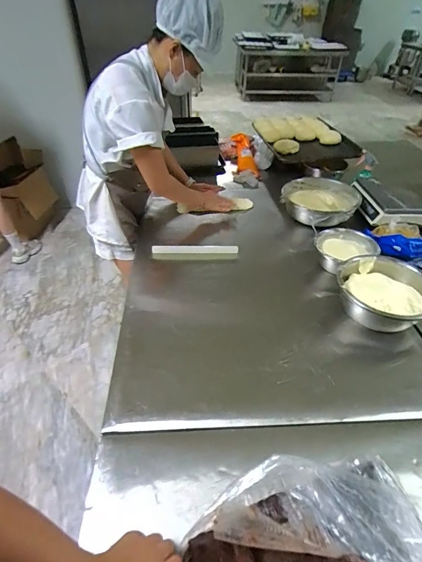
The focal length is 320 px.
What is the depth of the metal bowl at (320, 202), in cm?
131.4
